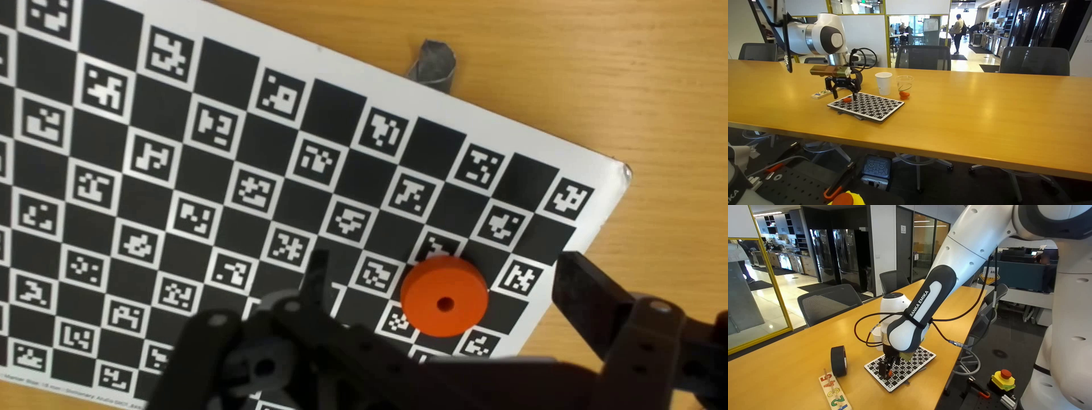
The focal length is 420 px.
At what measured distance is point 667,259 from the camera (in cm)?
20.0

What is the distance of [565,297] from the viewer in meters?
0.150

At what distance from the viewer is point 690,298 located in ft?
0.686

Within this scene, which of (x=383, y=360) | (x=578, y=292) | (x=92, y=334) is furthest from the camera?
(x=92, y=334)

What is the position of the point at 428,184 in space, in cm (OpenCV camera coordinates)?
(2.5, -1.0, 16.5)

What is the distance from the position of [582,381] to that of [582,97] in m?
0.125

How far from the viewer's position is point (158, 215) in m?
0.170

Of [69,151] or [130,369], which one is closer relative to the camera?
[69,151]

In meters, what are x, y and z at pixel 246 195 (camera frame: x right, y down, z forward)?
(-0.048, -0.005, 0.167)

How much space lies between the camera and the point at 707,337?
4.35 inches

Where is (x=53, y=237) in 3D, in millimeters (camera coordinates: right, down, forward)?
(-130, 12, 174)

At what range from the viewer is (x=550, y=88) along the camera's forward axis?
0.171 m

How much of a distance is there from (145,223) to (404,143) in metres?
0.110

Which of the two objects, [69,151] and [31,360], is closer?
[69,151]

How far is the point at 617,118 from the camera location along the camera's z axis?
176mm

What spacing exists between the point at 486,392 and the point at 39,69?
176mm

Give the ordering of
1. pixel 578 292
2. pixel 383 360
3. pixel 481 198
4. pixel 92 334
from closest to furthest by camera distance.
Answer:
pixel 383 360
pixel 578 292
pixel 481 198
pixel 92 334

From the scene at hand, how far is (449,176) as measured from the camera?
0.538 feet

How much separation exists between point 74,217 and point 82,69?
6.1 cm

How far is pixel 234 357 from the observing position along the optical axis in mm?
102

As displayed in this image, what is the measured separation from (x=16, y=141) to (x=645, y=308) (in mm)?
219

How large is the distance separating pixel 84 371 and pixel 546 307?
223 millimetres

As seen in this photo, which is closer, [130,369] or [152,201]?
[152,201]
